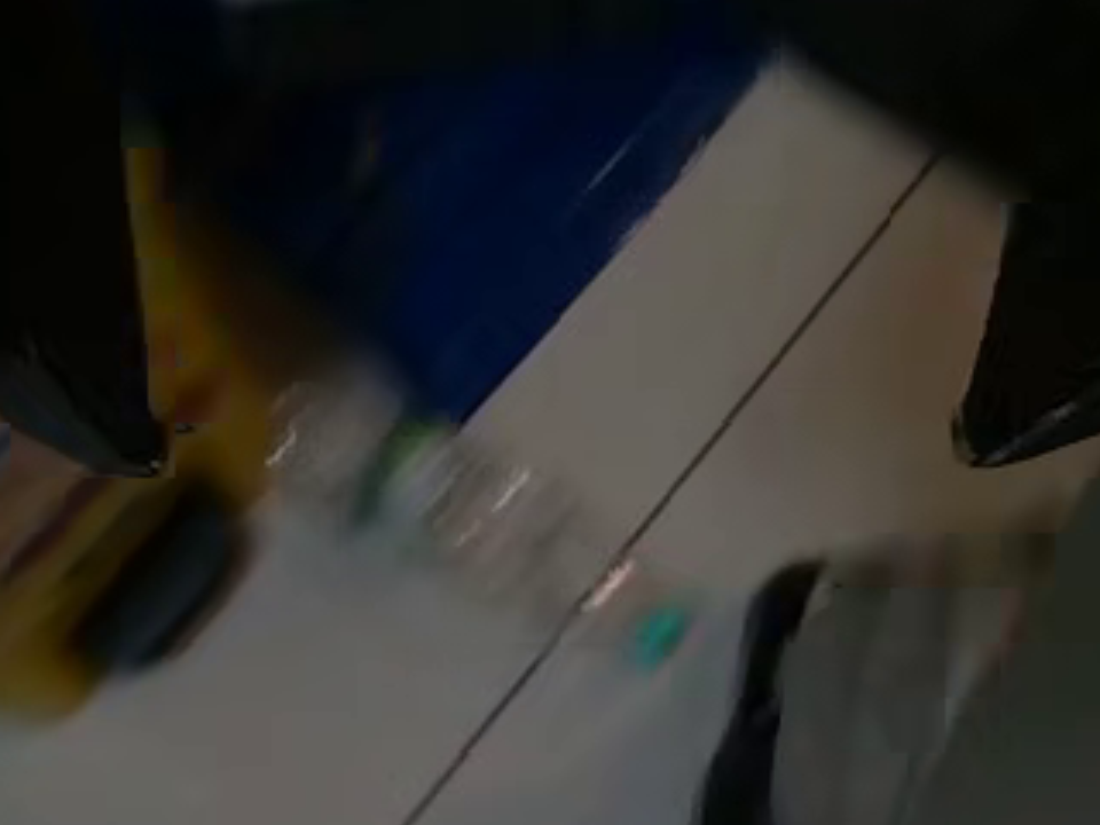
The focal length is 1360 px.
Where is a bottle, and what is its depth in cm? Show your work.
Pixel: (386, 469)
Edge pixels: (280, 405), (680, 642)
Size in the image = sqrt((680 - 280)**2 + (642 - 405)**2) = 465 px
True size ~ 21.7 cm
Distance from the camera = focal length * true size / size in the image = 1360 * 21.7 / 465 = 63.5 cm
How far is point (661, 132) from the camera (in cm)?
68.5
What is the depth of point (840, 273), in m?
0.67
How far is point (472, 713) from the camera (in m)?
0.62
